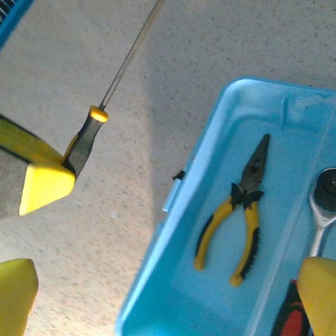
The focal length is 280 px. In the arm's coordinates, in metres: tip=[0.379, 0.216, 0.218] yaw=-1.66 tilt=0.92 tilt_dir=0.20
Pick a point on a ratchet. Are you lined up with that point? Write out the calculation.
Ratchet: at (329, 192)
Going straight down, the gripper lands at: (236, 282)
Offset right in the image ~ 0.078 m
Offset up in the image ~ 0.054 m
Image right, in the arm's axes = (cos(yaw), sin(yaw)) = (cos(-1.66), sin(-1.66)) = (-0.089, -0.996)
Image up, in the arm's axes = (-sin(yaw), cos(yaw)) = (0.996, -0.089)
Move = offset right * image right + offset up * image up = 0.078 * (-0.089, -0.996) + 0.054 * (0.996, -0.089) = (0.047, -0.082) m
Goal = tip + move = (0.379, 0.216) + (0.047, -0.082) = (0.426, 0.134) m
Length of the move = sqrt(0.047**2 + (-0.082)**2) = 0.095 m
Lined up (within 0.02 m)? 0.095 >= 0.02, so no
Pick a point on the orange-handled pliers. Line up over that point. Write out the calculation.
Orange-handled pliers: at (252, 218)
Going straight down, the gripper lands at: (236, 282)
Offset right in the image ~ 0.022 m
Offset up in the image ~ 0.058 m
Image right, in the arm's axes = (cos(yaw), sin(yaw)) = (cos(-1.66), sin(-1.66)) = (-0.089, -0.996)
Image up, in the arm's axes = (-sin(yaw), cos(yaw)) = (0.996, -0.089)
Move = offset right * image right + offset up * image up = 0.022 * (-0.089, -0.996) + 0.058 * (0.996, -0.089) = (0.056, -0.027) m
Goal = tip + move = (0.379, 0.216) + (0.056, -0.027) = (0.435, 0.189) m
Length of the move = sqrt(0.056**2 + (-0.027)**2) = 0.062 m
Lined up before moving (within 0.02 m)? 0.062 >= 0.02, so no
